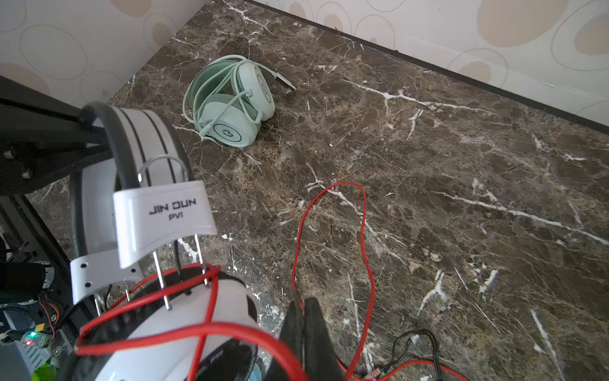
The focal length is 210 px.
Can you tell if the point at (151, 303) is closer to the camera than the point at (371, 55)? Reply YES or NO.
YES.

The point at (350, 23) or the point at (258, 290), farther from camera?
The point at (350, 23).

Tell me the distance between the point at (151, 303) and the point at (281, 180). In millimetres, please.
300 millimetres.

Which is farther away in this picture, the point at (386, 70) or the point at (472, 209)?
The point at (386, 70).

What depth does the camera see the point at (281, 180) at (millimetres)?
400 millimetres.

